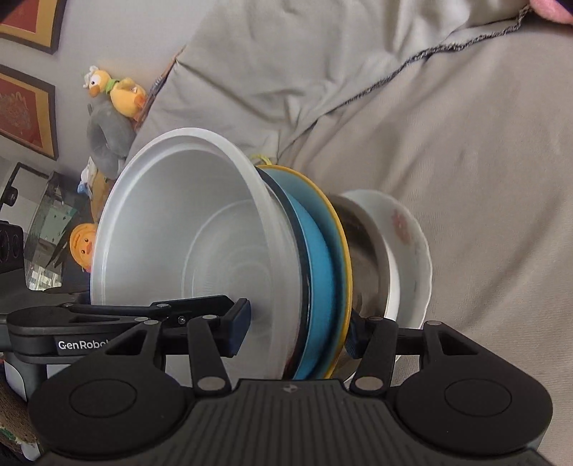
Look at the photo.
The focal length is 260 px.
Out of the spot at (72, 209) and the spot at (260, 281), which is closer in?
the spot at (260, 281)
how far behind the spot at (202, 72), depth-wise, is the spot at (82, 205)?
0.987 m
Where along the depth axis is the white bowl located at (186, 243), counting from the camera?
0.163 m
